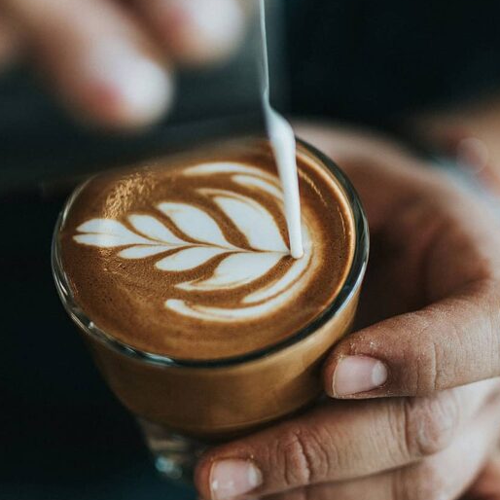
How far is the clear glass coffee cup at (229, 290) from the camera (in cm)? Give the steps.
Edges: (92, 354), (357, 196)
Real size ~ 7.4 cm
Apparent size = sqrt((357 - 92)**2 + (354 - 196)**2) = 309 px
Focal length ~ 1290 px
Distance = focal length * real size / apparent size = 1290 * 7.4 / 309 = 30.9 cm
